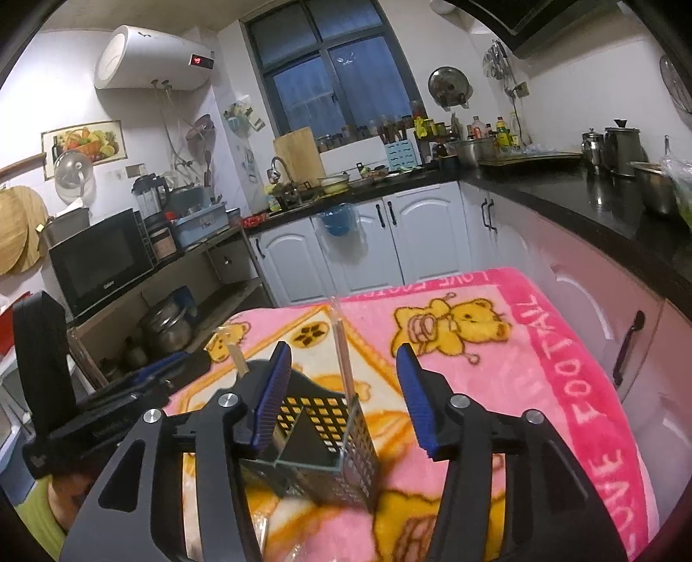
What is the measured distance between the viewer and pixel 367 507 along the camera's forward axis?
194 millimetres

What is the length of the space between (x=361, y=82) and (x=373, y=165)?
2.325ft

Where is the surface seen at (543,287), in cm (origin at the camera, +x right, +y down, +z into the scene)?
(47.2, 0.9, 49.7)

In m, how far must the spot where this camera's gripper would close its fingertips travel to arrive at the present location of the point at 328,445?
0.201

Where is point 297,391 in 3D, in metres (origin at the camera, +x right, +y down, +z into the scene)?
(-0.044, 0.102, 0.235)

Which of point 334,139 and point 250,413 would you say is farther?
point 334,139

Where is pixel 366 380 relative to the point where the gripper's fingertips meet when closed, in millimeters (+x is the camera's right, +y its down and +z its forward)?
(33, 112, 260)

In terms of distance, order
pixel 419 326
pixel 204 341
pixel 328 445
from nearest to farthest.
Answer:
pixel 328 445 < pixel 419 326 < pixel 204 341

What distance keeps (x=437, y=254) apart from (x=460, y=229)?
193 millimetres

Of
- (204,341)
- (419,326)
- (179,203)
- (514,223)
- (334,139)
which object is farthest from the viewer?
(334,139)

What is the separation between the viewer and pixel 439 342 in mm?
410

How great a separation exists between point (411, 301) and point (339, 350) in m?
0.393

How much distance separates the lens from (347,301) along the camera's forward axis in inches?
25.51

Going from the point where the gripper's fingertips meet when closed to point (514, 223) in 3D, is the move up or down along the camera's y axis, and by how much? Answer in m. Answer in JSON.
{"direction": "up", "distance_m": 0.208}

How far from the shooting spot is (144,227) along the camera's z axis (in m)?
0.851

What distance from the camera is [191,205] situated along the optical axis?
1.320 meters

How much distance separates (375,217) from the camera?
4.477 feet

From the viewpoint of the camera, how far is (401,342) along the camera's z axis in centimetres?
44.5

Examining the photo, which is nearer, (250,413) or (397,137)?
(250,413)

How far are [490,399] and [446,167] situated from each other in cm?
143.3

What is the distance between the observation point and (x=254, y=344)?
0.590 m

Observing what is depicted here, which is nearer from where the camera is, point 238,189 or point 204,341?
point 204,341

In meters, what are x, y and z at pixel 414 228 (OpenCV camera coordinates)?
(0.371, -0.294, 1.344)

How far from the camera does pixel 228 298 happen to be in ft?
4.772

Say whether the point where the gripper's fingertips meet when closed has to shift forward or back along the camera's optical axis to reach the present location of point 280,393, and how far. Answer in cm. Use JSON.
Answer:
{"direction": "back", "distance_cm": 3.1}

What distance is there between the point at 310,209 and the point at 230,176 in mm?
778

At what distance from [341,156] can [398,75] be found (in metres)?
0.808
